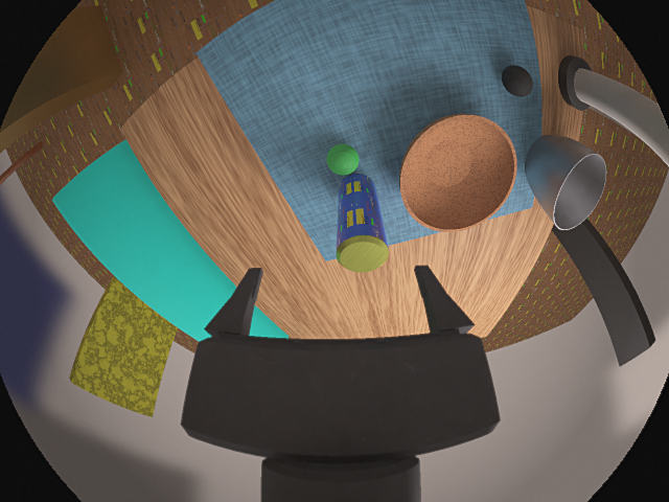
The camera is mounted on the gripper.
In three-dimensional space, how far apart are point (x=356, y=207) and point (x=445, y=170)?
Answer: 15.5 cm
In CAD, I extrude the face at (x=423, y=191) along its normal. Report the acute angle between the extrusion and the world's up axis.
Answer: 35°
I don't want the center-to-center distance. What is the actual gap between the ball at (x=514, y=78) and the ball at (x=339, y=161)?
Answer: 21.8 cm
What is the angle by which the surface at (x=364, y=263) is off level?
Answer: 0°
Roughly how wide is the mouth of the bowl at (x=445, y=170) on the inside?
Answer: 15.8 cm
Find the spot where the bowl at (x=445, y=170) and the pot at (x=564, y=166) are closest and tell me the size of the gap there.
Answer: 4.7 cm
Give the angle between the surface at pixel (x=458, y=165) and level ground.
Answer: 0°
